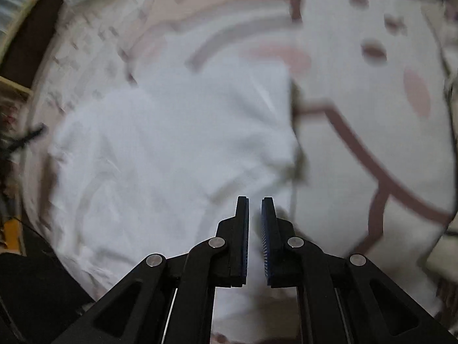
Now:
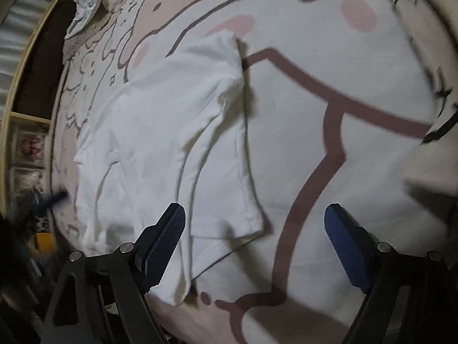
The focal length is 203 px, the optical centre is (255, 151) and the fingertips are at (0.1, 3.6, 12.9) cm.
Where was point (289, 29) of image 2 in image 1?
[349, 85]
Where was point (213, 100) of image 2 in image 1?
[258, 150]
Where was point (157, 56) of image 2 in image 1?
[176, 60]
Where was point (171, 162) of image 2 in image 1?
[193, 206]
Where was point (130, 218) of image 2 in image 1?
[128, 251]
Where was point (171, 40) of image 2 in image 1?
[195, 44]
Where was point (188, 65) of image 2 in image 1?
[226, 94]
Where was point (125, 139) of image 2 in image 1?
[125, 154]
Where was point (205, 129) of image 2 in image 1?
[242, 181]
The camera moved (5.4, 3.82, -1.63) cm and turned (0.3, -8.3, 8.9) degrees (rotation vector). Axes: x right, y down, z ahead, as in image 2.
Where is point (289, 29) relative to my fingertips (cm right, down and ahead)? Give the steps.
Same point in image 1: (349, 85)
Lens distortion: too large to triangulate
Estimated depth: about 13.7 cm
Right of the camera: about 2.6 cm
Down from the camera: about -9.6 cm
From the fingertips = (right, down, depth) - fingertips = (2.6, -9.6, 13.7) - (0.1, 3.6, 12.9) = (2.5, -13.2, 0.8) cm
Would the fingertips close on that exact spot? no
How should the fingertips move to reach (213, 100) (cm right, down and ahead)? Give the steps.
Same point in image 1: (258, 150)
Lens distortion: small
With the camera's turn undone = (258, 150) rotated by (-0.3, 8.3, -8.9) degrees = (287, 148)
Disparity in x = 287 - 213 = 74 px
Pixels from centre = 287 - 255 = 32 px
Depth = (focal length * move right - pixels from centre * move ahead) / disparity = (203 * 5.4 - 32 * (-1.63)) / 74 = (1096.2 - (-52.16)) / 74 = 1148.36 / 74 = 15.5 cm
Right of the camera: about -3.3 cm
Down from the camera: about -4.1 cm
From the fingertips = (right, down, depth) - fingertips = (-3.3, -4.1, 15.5) - (0.1, 3.6, 12.9) = (-3.4, -7.7, 2.6) cm
Would the fingertips close on that exact spot? no
